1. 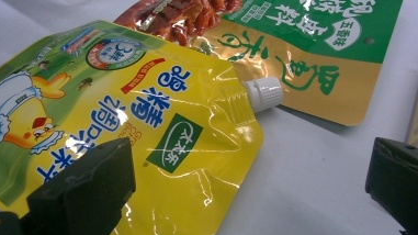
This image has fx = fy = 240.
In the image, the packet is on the left.
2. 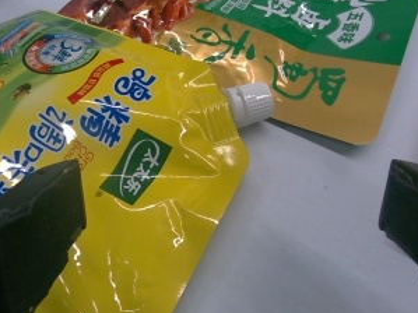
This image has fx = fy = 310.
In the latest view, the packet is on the left.
